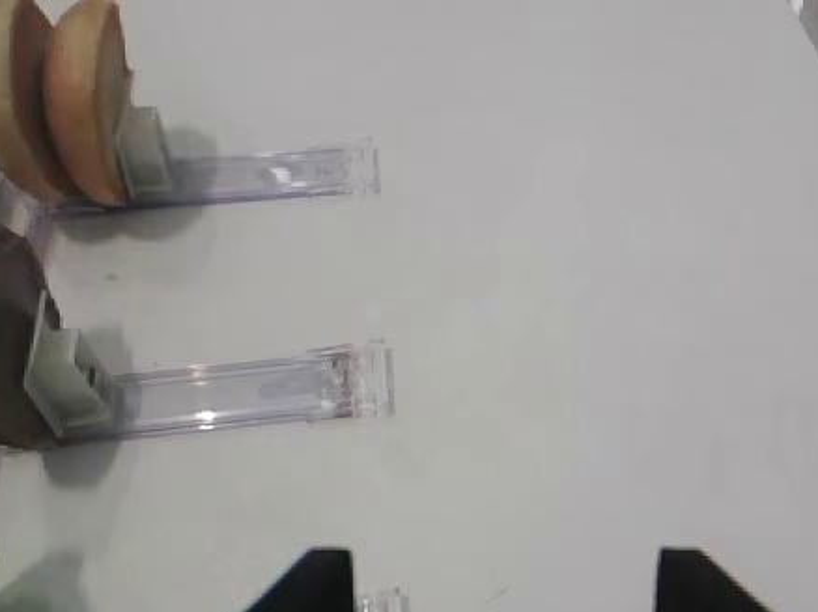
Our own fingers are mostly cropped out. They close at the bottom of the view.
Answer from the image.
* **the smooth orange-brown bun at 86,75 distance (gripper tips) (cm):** 38.1
